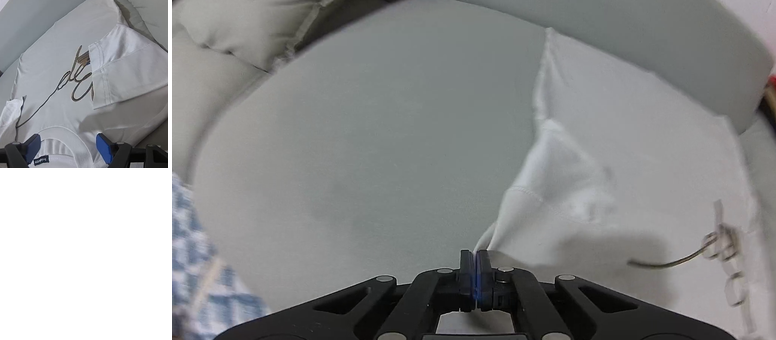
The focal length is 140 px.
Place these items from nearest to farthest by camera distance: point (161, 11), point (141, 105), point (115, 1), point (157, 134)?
point (157, 134)
point (141, 105)
point (161, 11)
point (115, 1)

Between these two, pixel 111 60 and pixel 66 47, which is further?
pixel 66 47

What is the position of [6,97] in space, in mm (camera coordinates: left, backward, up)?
(311, -517, -46)

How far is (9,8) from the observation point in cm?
55.4

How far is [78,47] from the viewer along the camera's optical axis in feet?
1.177

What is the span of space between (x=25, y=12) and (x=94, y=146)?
633 millimetres

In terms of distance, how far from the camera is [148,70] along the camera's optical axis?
186 millimetres

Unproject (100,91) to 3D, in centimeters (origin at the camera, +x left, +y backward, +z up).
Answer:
(-2.6, -22.5, -1.2)

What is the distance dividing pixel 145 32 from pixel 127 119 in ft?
0.603

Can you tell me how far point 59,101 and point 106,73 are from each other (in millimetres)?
110

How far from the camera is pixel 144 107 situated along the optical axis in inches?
6.43

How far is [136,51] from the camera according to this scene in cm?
21.6

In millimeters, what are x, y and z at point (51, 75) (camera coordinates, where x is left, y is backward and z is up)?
(81, -358, 21)

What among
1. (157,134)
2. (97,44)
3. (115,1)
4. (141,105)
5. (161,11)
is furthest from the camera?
(115,1)

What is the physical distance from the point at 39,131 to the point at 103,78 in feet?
0.517

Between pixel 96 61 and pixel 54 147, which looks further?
pixel 96 61

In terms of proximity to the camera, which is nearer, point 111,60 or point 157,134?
point 157,134

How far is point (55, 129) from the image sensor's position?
0.237 m

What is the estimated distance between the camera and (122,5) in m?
0.351

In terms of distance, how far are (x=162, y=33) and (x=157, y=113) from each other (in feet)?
0.487

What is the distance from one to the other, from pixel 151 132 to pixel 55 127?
0.164 metres

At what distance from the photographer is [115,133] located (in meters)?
0.168

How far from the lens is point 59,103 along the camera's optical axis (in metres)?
0.276
